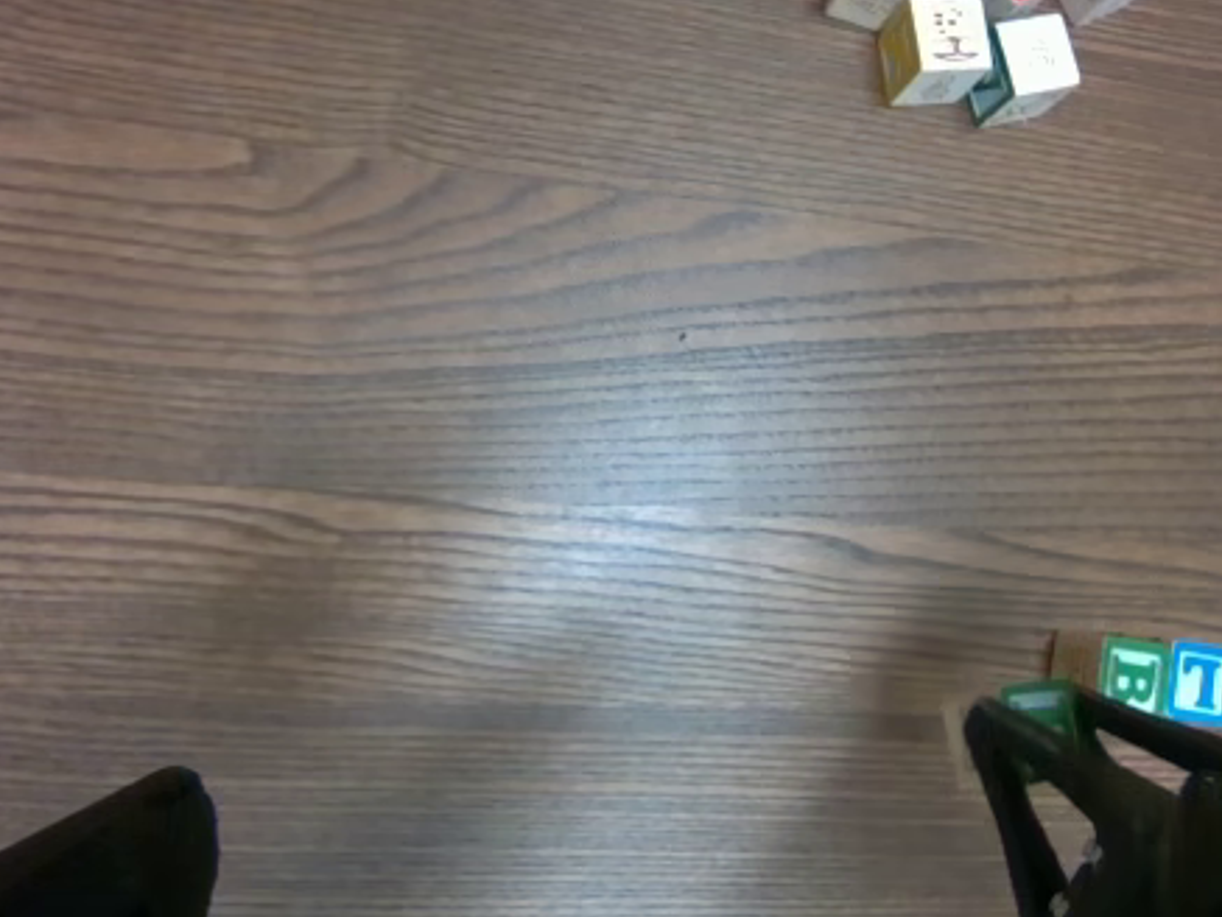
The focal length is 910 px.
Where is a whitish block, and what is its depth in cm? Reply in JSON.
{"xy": [935, 34], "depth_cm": 34.3}
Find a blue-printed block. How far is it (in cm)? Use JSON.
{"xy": [1209, 666], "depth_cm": 34.6}
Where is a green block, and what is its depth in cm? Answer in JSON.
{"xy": [1133, 661], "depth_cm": 34.0}
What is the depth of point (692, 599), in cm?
33.8
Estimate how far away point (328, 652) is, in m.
0.310
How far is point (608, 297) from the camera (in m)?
0.339
